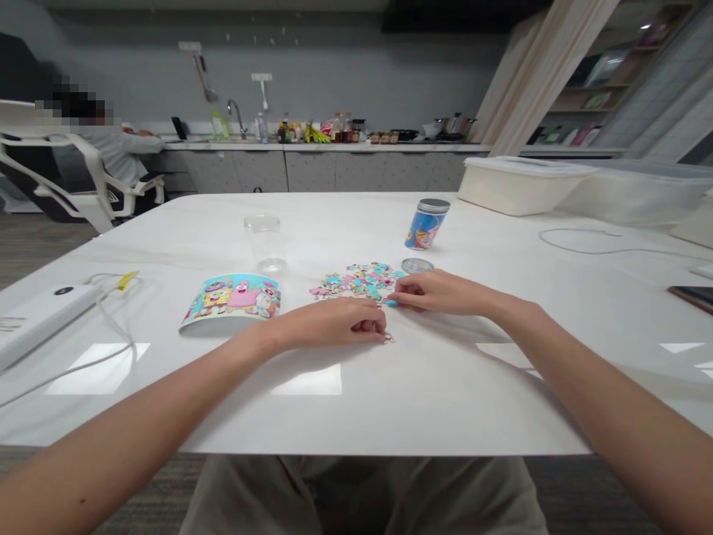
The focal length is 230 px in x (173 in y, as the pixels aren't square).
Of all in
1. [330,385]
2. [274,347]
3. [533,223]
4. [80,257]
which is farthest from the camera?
[533,223]

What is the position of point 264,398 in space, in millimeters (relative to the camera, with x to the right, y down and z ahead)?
(-89, 167, 210)

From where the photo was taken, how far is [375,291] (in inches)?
14.44

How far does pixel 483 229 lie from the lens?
1.963ft

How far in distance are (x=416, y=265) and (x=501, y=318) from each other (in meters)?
0.20

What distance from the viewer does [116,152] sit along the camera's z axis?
1316mm

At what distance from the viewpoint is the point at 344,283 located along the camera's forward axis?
0.38m

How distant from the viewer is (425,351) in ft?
0.92

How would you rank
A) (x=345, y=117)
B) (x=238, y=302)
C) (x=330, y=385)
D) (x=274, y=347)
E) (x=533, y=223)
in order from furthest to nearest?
(x=345, y=117) > (x=533, y=223) > (x=238, y=302) > (x=330, y=385) > (x=274, y=347)

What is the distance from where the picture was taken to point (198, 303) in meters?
0.27

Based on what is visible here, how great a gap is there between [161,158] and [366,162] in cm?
166.5

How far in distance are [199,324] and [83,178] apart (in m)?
1.85

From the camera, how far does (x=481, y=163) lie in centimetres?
73.1

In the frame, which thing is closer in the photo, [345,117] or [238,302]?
[238,302]

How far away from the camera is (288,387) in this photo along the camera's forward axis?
22.1 cm

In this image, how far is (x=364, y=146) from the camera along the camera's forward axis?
1841 millimetres

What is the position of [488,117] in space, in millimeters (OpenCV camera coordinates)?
(1009, -1556, 1988)

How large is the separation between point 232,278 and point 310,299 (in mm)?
121

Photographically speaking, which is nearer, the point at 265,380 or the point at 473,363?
the point at 265,380

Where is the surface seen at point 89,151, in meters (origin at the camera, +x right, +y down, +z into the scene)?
(-1.395, -0.809, 1.024)

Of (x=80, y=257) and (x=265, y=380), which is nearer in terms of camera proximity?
(x=265, y=380)

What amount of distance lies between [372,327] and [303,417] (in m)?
0.14

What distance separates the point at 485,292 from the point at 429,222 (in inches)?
9.20
